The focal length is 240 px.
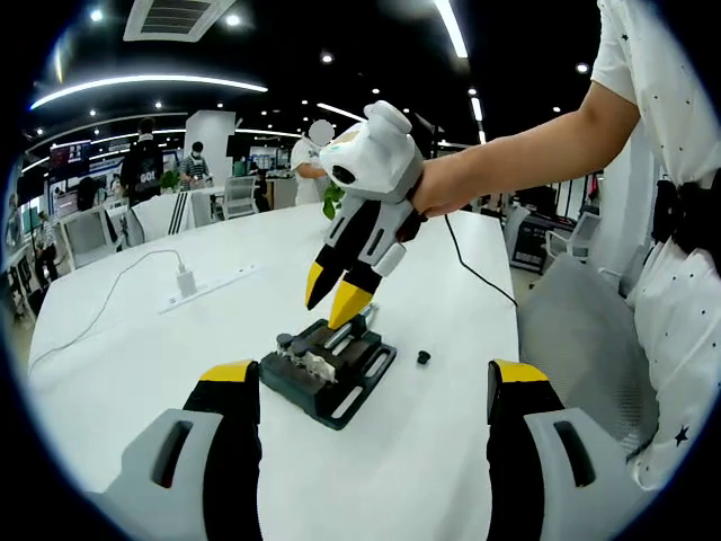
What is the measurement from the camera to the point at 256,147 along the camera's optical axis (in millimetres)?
5201

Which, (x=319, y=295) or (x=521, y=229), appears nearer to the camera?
(x=319, y=295)

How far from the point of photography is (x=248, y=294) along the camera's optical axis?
0.43 m

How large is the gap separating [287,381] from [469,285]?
0.48 meters

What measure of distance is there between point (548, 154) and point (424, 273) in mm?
464

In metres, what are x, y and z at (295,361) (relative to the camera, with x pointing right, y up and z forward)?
(-0.079, -0.105, 0.233)

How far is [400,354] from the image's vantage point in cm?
32.4

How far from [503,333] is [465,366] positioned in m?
0.13

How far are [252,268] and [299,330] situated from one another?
282 mm

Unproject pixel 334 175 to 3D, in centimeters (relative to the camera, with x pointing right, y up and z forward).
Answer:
(-3.1, 7.7, 19.6)

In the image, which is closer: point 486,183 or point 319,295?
point 486,183

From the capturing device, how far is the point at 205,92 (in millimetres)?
3006

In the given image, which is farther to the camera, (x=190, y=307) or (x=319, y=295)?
(x=190, y=307)

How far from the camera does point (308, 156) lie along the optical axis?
150.3cm

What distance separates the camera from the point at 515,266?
2601 mm

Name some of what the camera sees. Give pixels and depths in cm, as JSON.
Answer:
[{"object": "vise", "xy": [326, 370], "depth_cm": 23.1}]

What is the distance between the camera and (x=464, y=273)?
24.93 inches

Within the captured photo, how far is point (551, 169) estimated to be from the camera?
0.567 feet
